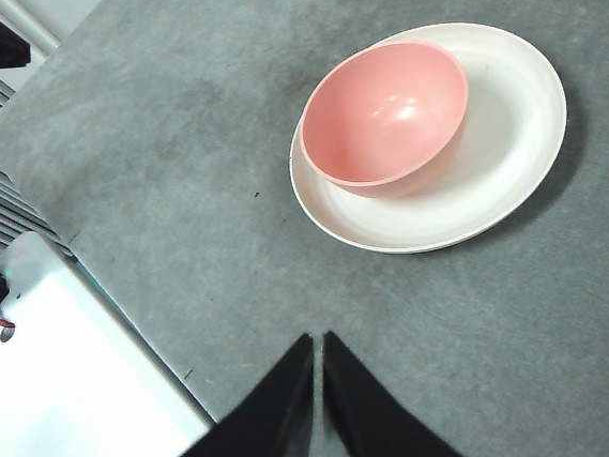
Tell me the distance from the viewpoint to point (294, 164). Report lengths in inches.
15.4
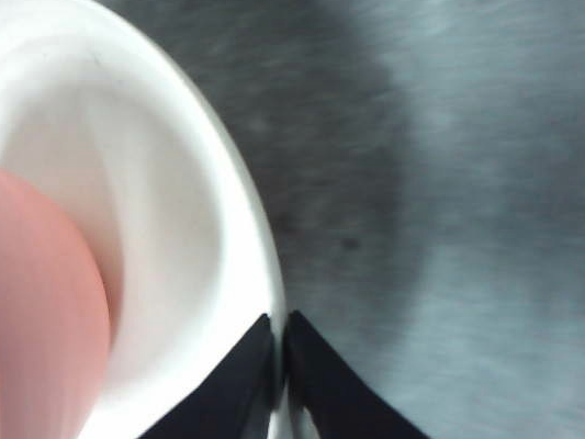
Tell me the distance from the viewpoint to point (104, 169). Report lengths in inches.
6.8
